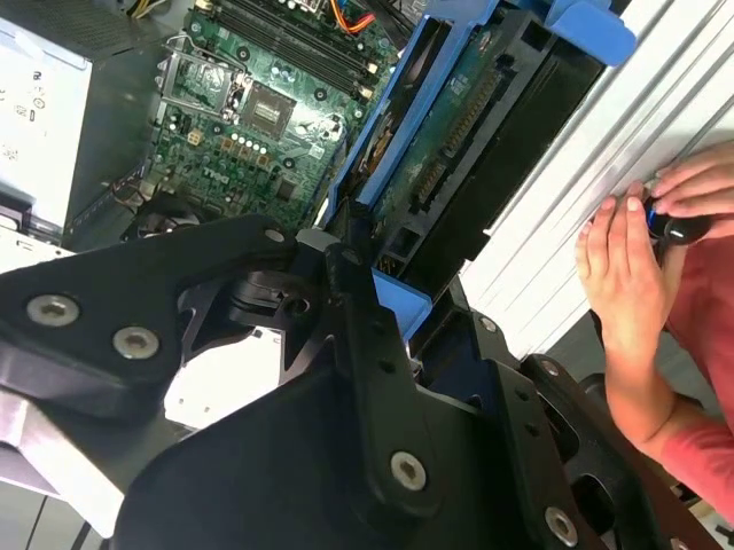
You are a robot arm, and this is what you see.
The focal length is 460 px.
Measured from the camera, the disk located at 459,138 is 11.6 centimetres away.
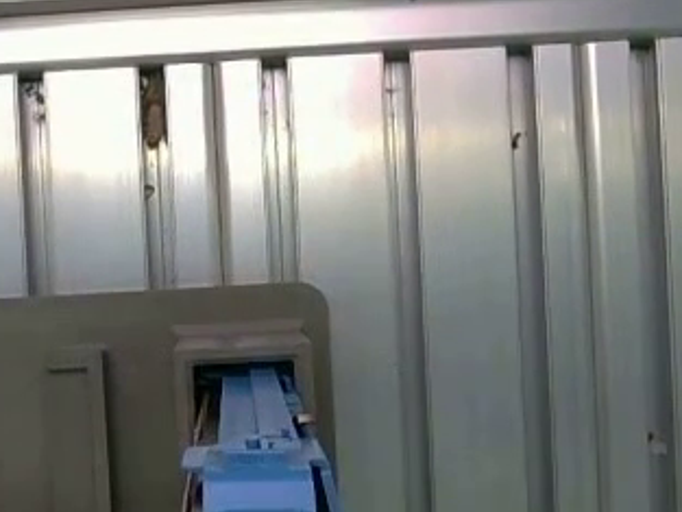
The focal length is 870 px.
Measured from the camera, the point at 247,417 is 18.3 centimetres away.
